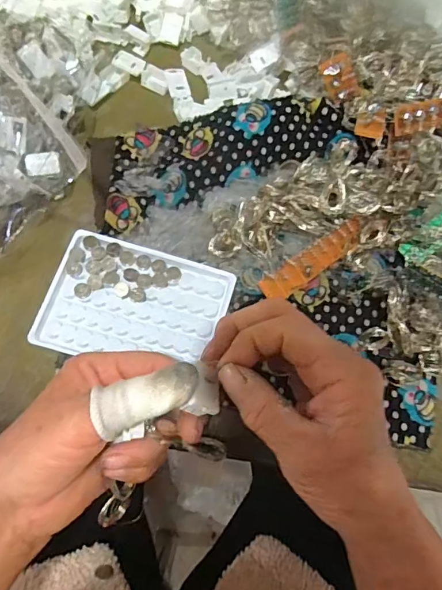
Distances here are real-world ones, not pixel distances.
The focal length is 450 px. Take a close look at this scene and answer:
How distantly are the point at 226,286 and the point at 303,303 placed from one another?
0.199ft

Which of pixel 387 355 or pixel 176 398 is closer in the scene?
pixel 176 398

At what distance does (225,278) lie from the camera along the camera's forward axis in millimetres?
352

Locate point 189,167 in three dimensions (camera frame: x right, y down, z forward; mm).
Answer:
(-26, -106, 377)

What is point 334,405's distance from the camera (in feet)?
0.708

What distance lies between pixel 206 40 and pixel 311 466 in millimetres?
433

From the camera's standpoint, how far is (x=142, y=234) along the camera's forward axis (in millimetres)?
364

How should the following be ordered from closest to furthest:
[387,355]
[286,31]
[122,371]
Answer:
[122,371] → [387,355] → [286,31]

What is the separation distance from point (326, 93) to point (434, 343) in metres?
0.220

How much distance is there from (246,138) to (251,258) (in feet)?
0.331

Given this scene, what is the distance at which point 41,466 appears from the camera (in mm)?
221

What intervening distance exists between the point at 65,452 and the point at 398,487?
16.3 centimetres

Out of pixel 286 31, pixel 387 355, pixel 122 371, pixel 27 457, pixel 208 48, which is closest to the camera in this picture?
pixel 27 457

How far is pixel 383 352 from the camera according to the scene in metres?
0.337

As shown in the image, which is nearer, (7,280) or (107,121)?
(7,280)

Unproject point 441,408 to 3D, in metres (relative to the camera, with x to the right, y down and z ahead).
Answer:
(0.159, 0.082, 0.329)

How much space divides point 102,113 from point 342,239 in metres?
0.252

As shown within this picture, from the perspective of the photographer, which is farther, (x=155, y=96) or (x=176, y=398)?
(x=155, y=96)

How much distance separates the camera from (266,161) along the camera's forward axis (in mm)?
383

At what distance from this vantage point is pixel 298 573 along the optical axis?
424 millimetres

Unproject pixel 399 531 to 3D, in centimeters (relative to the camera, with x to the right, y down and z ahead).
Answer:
(8.4, 11.1, 21.4)

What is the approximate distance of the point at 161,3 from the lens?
44.7 cm

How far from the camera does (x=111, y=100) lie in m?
0.431
